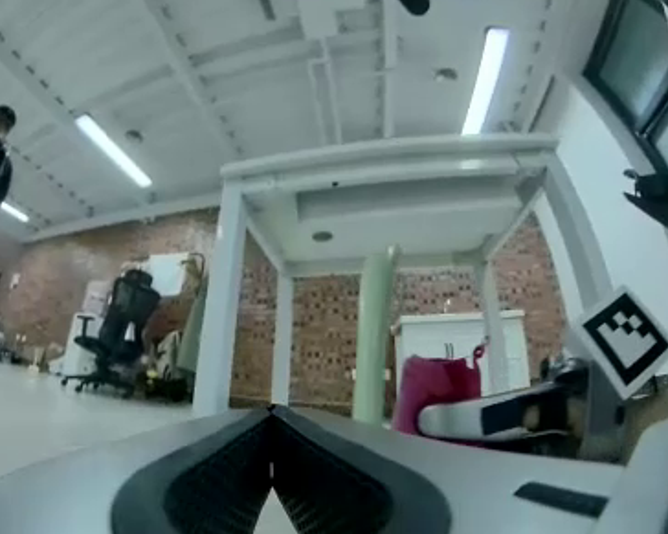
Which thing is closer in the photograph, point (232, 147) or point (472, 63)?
point (472, 63)

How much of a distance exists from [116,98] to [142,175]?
946mm

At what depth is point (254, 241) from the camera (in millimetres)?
3062

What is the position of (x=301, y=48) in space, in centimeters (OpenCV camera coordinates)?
(-18.5, -193.0, 208.2)

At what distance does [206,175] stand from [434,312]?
318.4 centimetres

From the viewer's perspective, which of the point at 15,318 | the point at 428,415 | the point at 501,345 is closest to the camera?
the point at 428,415

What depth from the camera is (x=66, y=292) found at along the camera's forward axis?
2927 millimetres

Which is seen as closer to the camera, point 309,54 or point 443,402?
point 443,402

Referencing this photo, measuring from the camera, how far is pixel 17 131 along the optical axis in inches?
74.58

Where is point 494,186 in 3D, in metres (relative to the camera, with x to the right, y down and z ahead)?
(0.368, -0.178, 0.604)

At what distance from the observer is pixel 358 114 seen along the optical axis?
278.9 cm

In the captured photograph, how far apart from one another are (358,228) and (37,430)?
1.20 meters

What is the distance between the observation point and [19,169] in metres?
2.40

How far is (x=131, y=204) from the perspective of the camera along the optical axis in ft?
11.59

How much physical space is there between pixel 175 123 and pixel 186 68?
2.594 feet

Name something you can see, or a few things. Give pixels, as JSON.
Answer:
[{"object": "handle", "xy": [373, 333]}]

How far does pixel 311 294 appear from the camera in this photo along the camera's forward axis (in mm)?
2753

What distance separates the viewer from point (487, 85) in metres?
2.05
